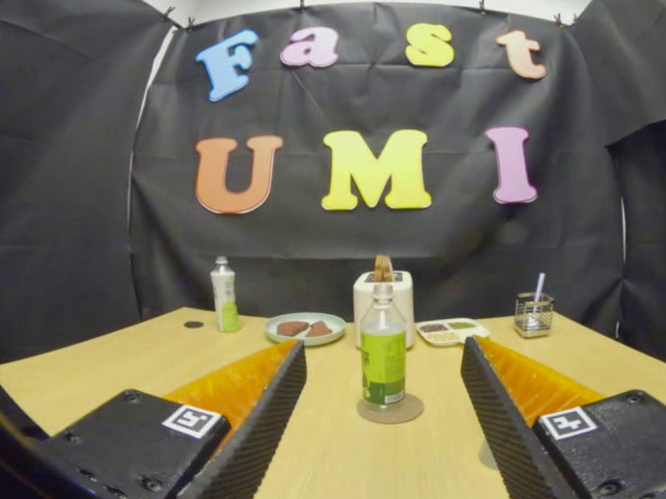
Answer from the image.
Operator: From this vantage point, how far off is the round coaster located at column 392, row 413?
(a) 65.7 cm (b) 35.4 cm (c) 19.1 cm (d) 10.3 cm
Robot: (b) 35.4 cm
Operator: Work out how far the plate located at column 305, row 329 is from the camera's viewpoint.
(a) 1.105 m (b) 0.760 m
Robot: (b) 0.760 m
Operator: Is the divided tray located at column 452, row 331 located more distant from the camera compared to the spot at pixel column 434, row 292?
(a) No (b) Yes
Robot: (a) No
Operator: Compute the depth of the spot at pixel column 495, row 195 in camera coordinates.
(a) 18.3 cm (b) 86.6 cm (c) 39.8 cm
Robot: (b) 86.6 cm
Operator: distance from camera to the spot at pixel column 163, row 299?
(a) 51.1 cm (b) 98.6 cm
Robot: (b) 98.6 cm
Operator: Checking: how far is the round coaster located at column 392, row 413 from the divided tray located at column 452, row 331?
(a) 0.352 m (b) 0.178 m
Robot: (a) 0.352 m
